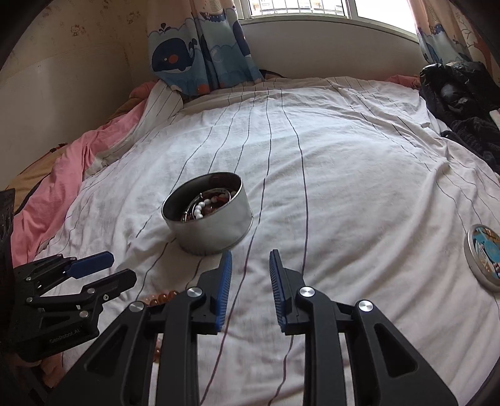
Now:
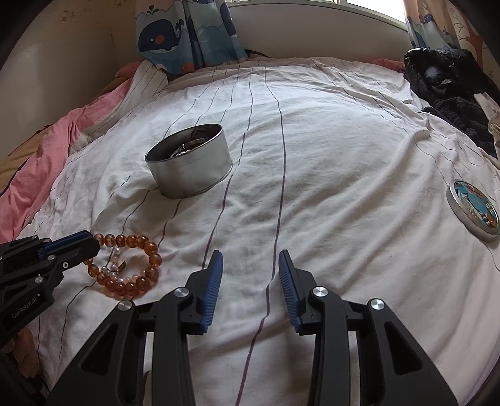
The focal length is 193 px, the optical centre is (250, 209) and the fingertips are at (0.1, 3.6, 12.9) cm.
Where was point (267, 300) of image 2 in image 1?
[284, 369]
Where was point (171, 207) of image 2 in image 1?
[191, 267]
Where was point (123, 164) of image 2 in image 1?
[139, 205]
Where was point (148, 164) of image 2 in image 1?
[166, 221]
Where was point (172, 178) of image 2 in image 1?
[191, 237]
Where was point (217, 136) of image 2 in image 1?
[236, 194]
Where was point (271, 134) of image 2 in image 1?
[292, 182]
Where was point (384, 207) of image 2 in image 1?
[402, 273]
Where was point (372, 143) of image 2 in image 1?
[396, 192]
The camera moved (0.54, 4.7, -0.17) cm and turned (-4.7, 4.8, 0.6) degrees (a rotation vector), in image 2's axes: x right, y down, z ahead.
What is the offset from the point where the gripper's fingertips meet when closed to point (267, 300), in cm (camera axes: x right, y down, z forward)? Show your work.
Same point in image 1: (284, 369)
Lens distortion: too large to triangulate
Depth by eye ≈ 11.3 cm
Right of the camera ≈ 1.0 cm
Down from the camera ≈ 5.8 cm
Offset = (right, down, depth) − fingertips = (1.0, 5.8, 11.3) − (0.1, 3.6, 12.9) = (0.9, 2.2, -1.6) cm
Between the fingers? maybe
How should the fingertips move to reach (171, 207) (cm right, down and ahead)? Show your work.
Same point in image 1: (191, 267)
Lens distortion: too large to triangulate
Depth by eye ≈ 18.8 cm
Right of the camera ≈ -8.3 cm
Down from the camera ≈ -0.2 cm
Offset = (right, down, depth) − fingertips = (-8.3, -0.2, 18.8) − (0.1, 3.6, 12.9) = (-8.4, -3.8, 5.9) cm
Between the fingers? no
